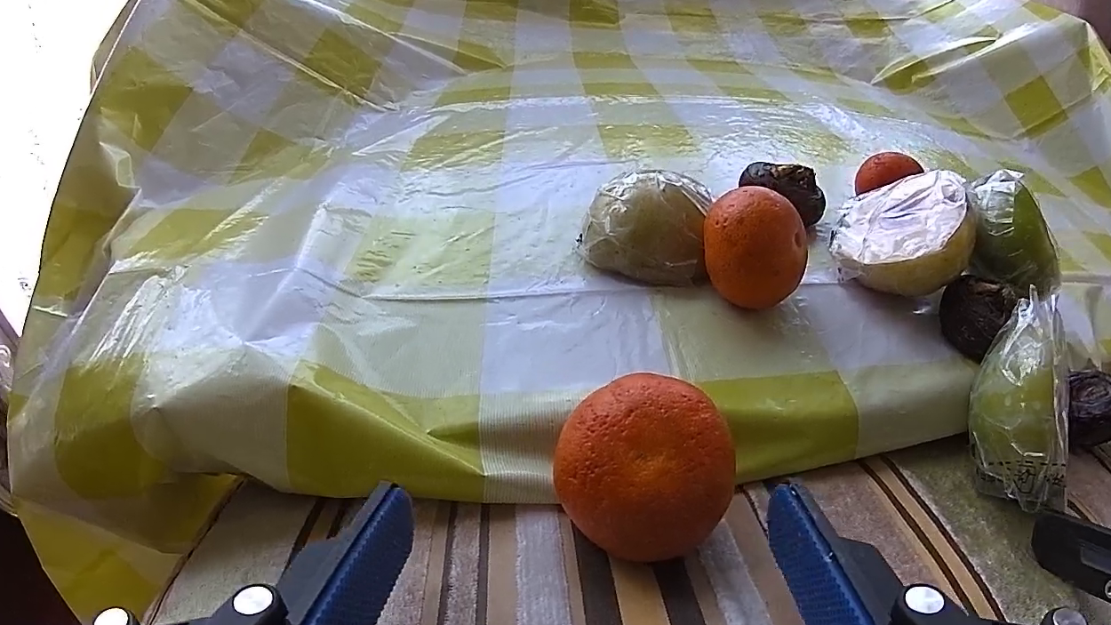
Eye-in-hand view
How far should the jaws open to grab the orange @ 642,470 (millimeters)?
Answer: Approx. 42 mm
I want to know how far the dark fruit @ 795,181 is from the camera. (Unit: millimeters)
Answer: Approx. 224 mm
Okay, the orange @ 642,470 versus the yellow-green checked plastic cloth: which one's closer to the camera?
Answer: The orange
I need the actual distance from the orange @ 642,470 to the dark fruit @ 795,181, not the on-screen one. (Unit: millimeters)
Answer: Approx. 168 mm
